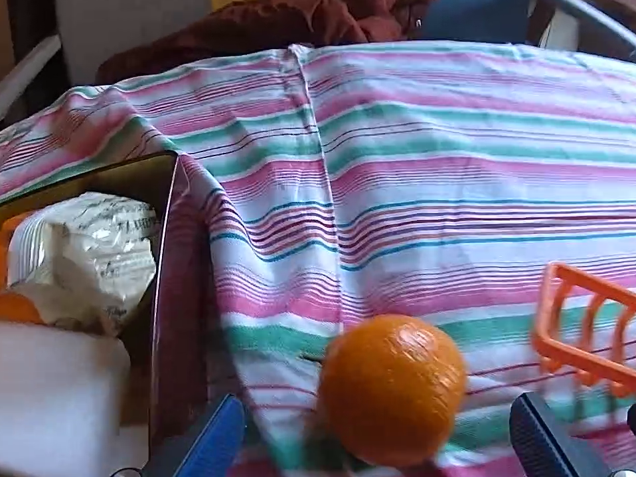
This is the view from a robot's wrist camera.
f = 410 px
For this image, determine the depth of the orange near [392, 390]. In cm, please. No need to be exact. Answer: 12cm
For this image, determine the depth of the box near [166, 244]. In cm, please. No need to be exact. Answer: 14cm
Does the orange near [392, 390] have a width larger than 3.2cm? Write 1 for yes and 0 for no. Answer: 1
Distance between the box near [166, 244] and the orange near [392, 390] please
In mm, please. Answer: 97mm
